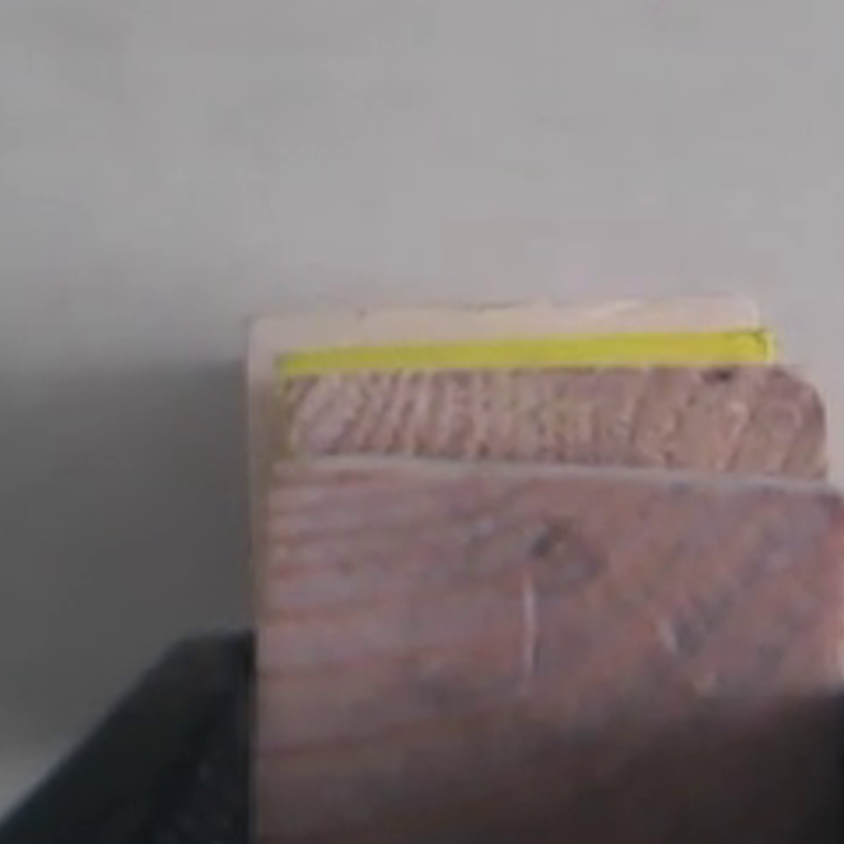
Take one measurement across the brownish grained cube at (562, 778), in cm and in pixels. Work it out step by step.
Real size ~ 3.6 cm
Edges: (258, 766), (839, 789)
Size in pixels = sqrt((839 - 258)**2 + (789 - 766)**2) = 581 px
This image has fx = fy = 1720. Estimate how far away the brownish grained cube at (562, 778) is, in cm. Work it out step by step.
Distance from the camera = focal length * real size / size in pixels = 1720 * 3.6 / 581 = 10.7 cm
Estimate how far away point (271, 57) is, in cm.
34.3
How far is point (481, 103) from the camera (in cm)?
34.4
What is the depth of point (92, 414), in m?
0.335
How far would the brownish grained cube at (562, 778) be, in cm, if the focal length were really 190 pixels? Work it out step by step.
Distance from the camera = focal length * real size / size in pixels = 190 * 3.6 / 581 = 1.2 cm
